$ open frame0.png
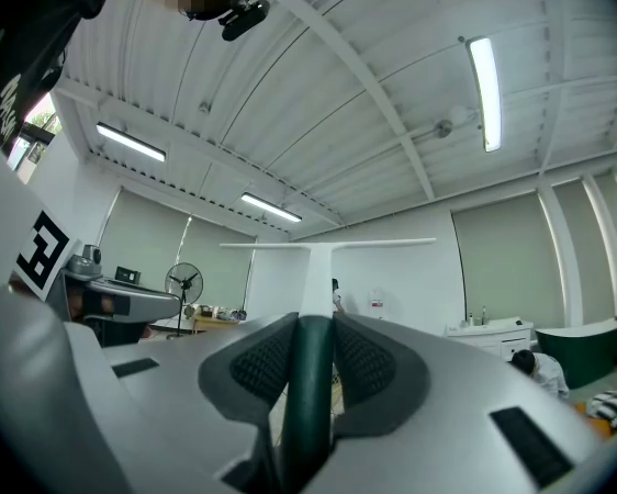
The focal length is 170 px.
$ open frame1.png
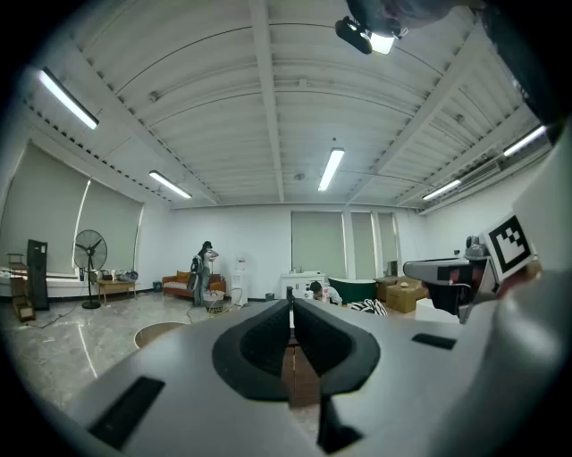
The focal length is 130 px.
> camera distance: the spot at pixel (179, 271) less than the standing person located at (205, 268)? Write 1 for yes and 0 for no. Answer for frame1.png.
0
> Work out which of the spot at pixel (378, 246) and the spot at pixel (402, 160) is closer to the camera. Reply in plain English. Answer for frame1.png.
Between the spot at pixel (378, 246) and the spot at pixel (402, 160), the one more in the foreground is the spot at pixel (402, 160).
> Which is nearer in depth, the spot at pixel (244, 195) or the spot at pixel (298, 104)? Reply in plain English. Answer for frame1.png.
Of the spot at pixel (244, 195) and the spot at pixel (298, 104), the shallower in depth is the spot at pixel (298, 104).
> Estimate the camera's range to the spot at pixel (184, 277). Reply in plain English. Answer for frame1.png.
The depth at the spot at pixel (184, 277) is 3.06m.
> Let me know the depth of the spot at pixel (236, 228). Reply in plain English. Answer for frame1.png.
The image puts the spot at pixel (236, 228) at a depth of 3.59m.
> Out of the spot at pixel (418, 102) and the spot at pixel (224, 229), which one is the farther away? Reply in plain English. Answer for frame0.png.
Between the spot at pixel (224, 229) and the spot at pixel (418, 102), the one that lies farther from the camera is the spot at pixel (224, 229).
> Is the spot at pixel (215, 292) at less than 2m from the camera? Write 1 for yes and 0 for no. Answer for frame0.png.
0
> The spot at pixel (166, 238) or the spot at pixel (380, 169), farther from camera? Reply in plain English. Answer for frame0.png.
Checking the spot at pixel (166, 238) against the spot at pixel (380, 169), the farther from the camera turns out to be the spot at pixel (166, 238).
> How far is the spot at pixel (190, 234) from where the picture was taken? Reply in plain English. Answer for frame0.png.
The distance between the camera and the spot at pixel (190, 234) comes out to 3.27m.
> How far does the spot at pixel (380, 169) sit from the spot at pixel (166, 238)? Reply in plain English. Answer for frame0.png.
The distance of the spot at pixel (166, 238) from the spot at pixel (380, 169) is about 4.20m.
